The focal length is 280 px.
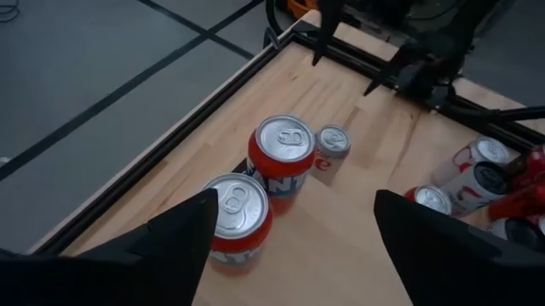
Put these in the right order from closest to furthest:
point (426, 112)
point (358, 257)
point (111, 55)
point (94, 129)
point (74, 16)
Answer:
point (358, 257) < point (426, 112) < point (94, 129) < point (111, 55) < point (74, 16)

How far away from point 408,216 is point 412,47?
0.300 meters

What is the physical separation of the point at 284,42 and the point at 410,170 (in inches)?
18.03

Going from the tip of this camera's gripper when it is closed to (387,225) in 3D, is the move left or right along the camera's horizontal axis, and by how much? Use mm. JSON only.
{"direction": "right", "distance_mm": 30}

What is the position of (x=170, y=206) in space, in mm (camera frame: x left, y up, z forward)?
(177, -87, 470)

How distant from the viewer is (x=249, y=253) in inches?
8.54

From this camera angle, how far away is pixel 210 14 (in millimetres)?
2195

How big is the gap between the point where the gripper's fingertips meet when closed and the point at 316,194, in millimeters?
255

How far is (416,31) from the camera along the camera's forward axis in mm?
319

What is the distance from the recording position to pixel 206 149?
541 mm

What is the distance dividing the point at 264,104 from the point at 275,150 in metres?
0.401

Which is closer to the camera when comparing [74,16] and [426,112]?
[426,112]

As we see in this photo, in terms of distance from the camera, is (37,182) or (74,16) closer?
(37,182)

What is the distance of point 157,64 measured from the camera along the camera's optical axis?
1.814 m

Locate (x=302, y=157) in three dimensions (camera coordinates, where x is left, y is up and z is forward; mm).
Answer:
(-25, -2, 242)

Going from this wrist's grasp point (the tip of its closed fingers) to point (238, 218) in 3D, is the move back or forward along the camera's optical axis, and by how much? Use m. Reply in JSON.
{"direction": "forward", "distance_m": 0.095}

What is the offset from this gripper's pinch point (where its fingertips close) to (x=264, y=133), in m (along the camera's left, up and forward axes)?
(0.019, 0.039, 0.141)

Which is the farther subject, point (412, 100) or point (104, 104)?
point (104, 104)

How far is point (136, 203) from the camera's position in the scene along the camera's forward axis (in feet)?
1.525

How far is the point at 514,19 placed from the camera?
8.938 feet

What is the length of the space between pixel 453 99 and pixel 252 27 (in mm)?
1818

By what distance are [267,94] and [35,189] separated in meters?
1.303

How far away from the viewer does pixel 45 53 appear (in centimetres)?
174.4

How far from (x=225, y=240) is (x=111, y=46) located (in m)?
2.130

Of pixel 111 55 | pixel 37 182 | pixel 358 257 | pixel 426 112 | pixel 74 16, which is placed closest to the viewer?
pixel 358 257

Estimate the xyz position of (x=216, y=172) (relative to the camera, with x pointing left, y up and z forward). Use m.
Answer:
(0.108, -0.031, 0.516)

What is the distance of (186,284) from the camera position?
7.8 centimetres
